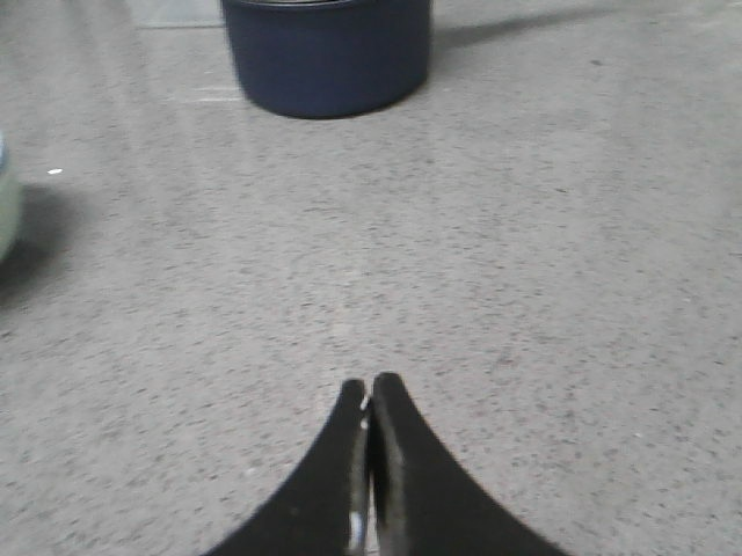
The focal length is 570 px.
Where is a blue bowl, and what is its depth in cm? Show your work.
Location: (326, 58)
Edges: (234, 59), (428, 59)
Size in the image = 428 - 234 = 194 px
True size ≈ 14.5 cm
Distance from the camera = focal length · true size / size in the image = 570 · 14.5 / 194 = 42.6 cm
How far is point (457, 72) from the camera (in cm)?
46.2
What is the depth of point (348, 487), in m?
0.075
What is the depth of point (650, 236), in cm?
31.0
